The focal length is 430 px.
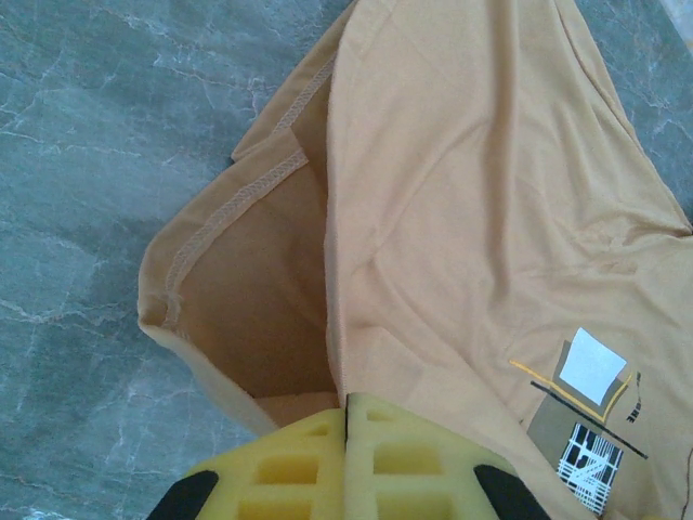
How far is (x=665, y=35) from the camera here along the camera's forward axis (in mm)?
361

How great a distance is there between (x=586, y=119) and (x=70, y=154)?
1.074 ft

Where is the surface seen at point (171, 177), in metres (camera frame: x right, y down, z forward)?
(-0.077, -0.038, 0.193)

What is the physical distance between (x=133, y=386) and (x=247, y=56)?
16.3cm

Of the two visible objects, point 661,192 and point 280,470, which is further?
point 661,192

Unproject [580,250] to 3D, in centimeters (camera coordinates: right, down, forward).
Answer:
(17.9, -0.8, 31.6)

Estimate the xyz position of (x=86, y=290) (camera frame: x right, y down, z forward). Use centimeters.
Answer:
(-10.9, 1.3, 18.0)

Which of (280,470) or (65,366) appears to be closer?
(280,470)

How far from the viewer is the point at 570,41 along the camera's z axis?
300 millimetres

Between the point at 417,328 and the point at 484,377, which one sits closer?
the point at 417,328

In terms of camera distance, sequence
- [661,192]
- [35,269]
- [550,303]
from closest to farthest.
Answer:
[35,269] → [550,303] → [661,192]

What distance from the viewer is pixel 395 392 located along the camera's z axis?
0.242 m

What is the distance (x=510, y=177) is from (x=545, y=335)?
4.64 inches

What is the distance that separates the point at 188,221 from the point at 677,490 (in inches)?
19.57

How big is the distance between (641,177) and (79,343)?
408 mm

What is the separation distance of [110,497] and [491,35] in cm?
32.7

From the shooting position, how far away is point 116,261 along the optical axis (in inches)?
7.26

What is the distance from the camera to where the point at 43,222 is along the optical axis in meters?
0.172

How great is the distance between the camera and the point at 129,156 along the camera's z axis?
0.607 ft

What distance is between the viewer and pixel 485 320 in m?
0.278

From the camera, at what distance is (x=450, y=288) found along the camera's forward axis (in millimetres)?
265

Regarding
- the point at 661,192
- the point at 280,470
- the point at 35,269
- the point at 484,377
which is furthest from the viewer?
the point at 661,192

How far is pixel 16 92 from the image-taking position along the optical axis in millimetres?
167
